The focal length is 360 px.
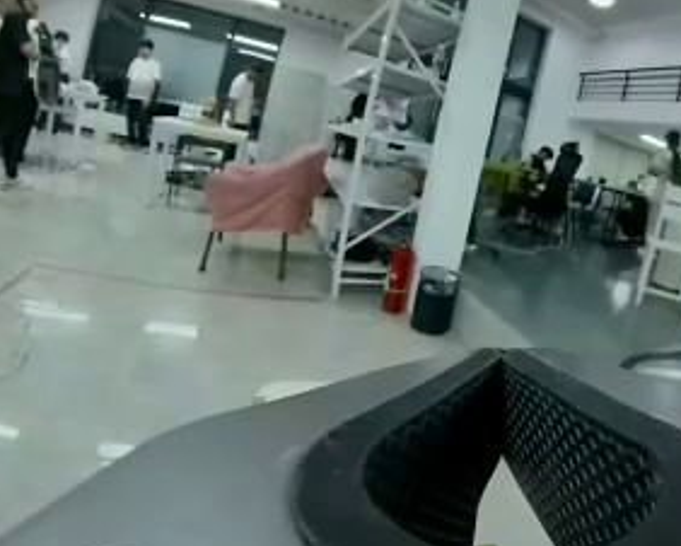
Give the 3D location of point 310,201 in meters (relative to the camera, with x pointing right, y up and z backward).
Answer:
(-0.200, 0.440, -2.385)

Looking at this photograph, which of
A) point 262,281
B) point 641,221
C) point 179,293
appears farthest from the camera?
point 641,221

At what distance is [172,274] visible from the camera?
2.207 metres

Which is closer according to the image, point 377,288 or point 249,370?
point 249,370

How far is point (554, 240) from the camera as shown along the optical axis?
3280mm

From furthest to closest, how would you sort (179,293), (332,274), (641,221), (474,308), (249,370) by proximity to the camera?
(641,221) → (332,274) → (179,293) → (474,308) → (249,370)

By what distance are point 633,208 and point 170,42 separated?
7.027m

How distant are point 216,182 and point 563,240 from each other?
316.4 centimetres

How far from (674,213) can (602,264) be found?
114.2 centimetres

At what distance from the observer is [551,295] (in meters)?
1.875

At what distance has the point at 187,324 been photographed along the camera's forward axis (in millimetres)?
1793

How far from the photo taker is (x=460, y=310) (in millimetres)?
1944

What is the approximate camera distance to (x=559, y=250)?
2.943 meters

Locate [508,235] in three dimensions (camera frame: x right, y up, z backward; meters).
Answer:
(1.568, 0.313, -3.244)

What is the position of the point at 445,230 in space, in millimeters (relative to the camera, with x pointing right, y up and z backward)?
(573, 225, -2000)

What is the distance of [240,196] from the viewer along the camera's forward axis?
7.253 ft

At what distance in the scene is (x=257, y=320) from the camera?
6.346 feet

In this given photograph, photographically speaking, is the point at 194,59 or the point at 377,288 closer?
the point at 377,288

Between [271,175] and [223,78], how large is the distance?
13.752ft

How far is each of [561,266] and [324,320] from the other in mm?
1754

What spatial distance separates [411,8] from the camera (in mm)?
1757

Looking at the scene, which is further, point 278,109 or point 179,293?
point 278,109

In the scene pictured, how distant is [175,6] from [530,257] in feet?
19.841
